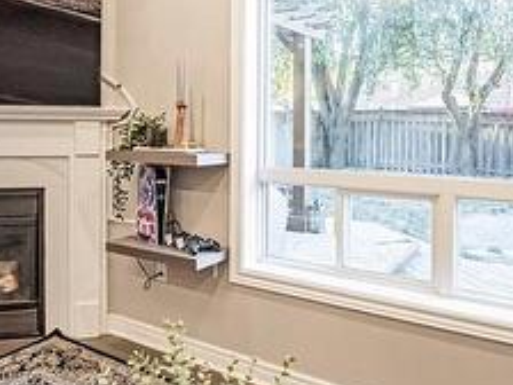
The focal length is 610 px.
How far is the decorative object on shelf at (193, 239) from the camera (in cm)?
331.1
